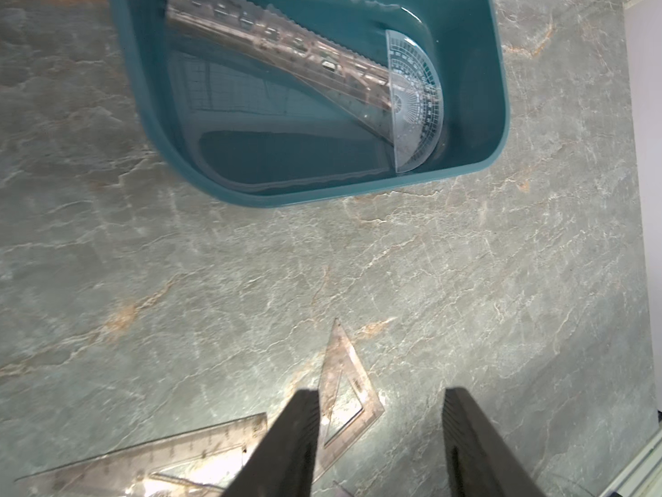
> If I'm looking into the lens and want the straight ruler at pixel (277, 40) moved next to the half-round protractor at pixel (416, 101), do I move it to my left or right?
left
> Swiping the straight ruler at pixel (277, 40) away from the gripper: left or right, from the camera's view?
left
